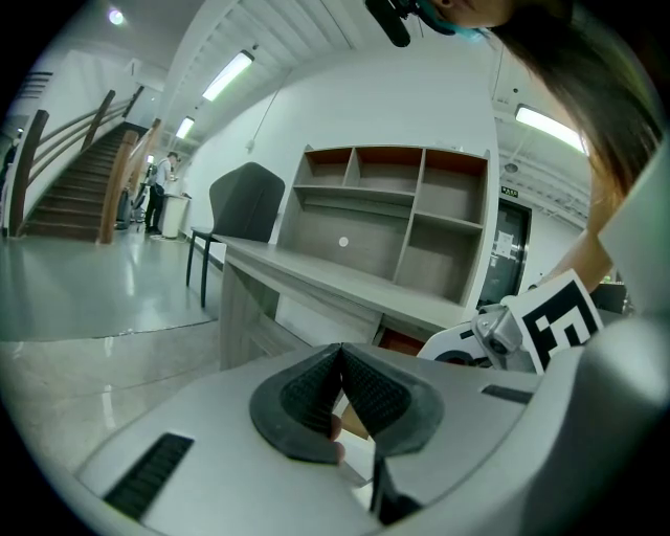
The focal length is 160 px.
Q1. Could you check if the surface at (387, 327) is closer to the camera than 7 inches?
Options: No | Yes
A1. No

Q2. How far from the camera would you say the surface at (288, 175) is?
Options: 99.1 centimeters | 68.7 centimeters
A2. 99.1 centimeters

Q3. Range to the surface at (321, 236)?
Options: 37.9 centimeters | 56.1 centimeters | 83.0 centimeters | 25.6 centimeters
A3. 83.0 centimeters

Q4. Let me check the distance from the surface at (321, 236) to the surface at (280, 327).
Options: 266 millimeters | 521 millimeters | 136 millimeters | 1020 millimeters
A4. 521 millimeters

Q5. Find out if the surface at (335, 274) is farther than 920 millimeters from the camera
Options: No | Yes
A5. No

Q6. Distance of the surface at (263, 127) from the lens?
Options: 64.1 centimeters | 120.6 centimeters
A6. 120.6 centimeters

